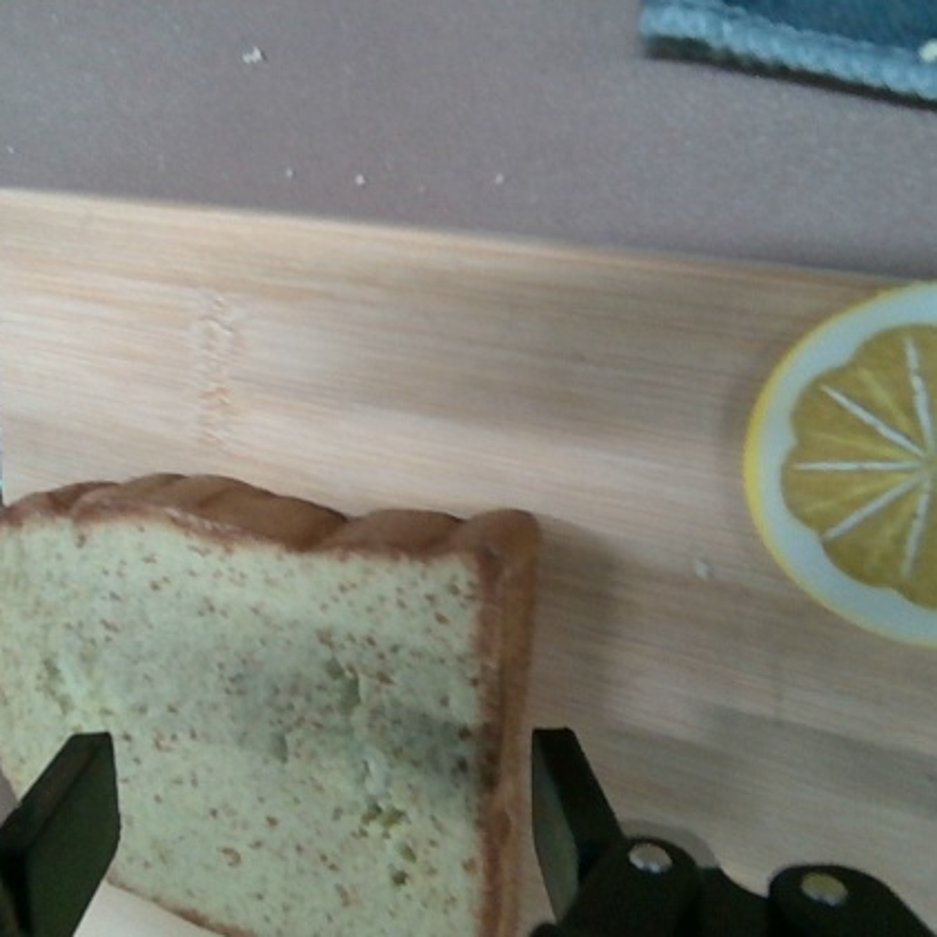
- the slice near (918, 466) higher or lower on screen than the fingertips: higher
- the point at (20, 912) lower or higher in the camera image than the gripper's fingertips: lower
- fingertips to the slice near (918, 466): 10 cm to the right, then 6 cm up, then 2 cm back
